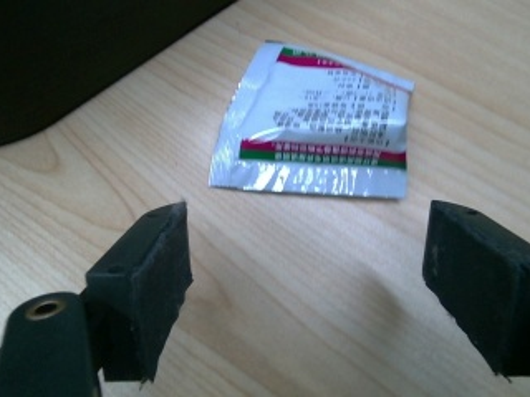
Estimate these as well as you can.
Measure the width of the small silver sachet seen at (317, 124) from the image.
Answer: around 2.6 in
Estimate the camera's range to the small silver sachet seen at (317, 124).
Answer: around 5.0 in
